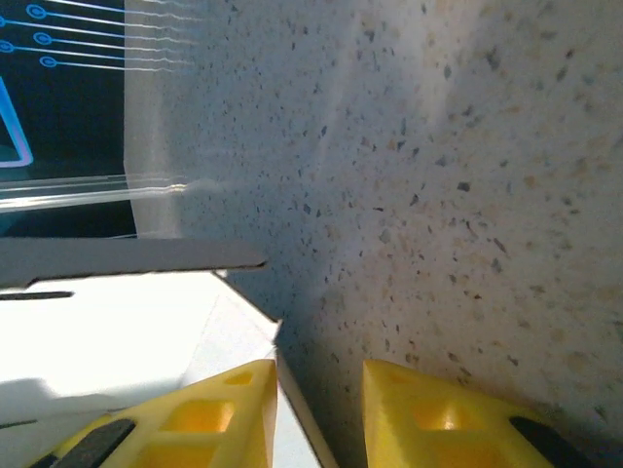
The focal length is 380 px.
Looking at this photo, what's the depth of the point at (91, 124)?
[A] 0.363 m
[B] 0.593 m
B
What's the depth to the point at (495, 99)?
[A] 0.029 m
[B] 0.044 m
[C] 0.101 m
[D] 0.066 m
D
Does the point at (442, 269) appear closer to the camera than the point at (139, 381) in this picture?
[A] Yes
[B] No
A
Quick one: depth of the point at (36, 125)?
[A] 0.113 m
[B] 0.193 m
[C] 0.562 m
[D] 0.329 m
C
